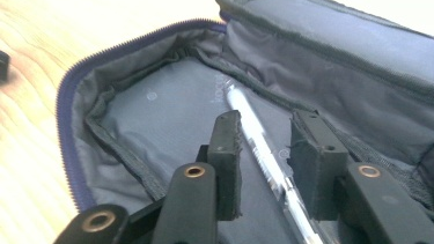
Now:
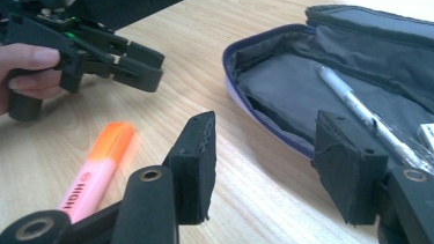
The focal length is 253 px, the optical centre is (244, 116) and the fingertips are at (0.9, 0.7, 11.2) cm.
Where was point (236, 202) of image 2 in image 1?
out of view
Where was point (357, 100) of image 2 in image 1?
[267, 148]
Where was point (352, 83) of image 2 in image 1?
[266, 117]
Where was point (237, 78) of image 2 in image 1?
[105, 105]
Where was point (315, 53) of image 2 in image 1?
[224, 61]
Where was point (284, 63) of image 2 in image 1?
[180, 76]
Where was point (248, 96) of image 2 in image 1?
[102, 143]
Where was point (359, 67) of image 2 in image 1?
[279, 85]
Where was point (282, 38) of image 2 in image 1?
[178, 40]
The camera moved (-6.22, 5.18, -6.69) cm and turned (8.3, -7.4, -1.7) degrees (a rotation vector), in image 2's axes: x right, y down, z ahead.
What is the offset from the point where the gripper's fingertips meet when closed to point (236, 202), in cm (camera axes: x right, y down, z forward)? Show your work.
Match in image 1: out of view, so can't triangulate
Depth ≈ 17.1 cm
Right of the camera = (x - centre x) * depth / focal length = (236 - 244) * 17.1 / 253 = -0.5 cm
Down from the camera = (y - centre y) * depth / focal length = (202 - 116) * 17.1 / 253 = 5.8 cm
Offset = (right, down, depth) - fingertips = (-0.5, 5.8, 17.1) - (0.9, 0.7, 11.2) = (-1.4, 5.1, 5.9) cm
Would the fingertips close on that exact spot? no
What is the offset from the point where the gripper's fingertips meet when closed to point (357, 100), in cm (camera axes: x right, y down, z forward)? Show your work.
Match in image 1: (267, 148)
Lens distortion: small
With the camera's turn undone = (267, 148) rotated by (-8.3, 7.4, 1.7) degrees = (300, 189)
Parallax in y = 189 - 100 = 89 px
Pixels from centre = 189 - 116 = 73 px
Depth = (focal length * move down - pixels from centre * move ahead) / parallax = (253 * 5.18 - 73 * (-6.69)) / 89 = (1310.54 - (-488.37)) / 89 = 1798.91 / 89 = 20.2 cm
Right of the camera = (x - centre x) * depth / focal length = (357 - 244) * 20.2 / 253 = 9.0 cm
Down from the camera = (y - centre y) * depth / focal length = (100 - 116) * 20.2 / 253 = -1.3 cm
Offset = (right, down, depth) - fingertips = (9.0, -1.3, 20.2) - (0.9, 0.7, 11.2) = (8.1, -2.0, 9.0) cm
Would the fingertips close on that exact spot? no
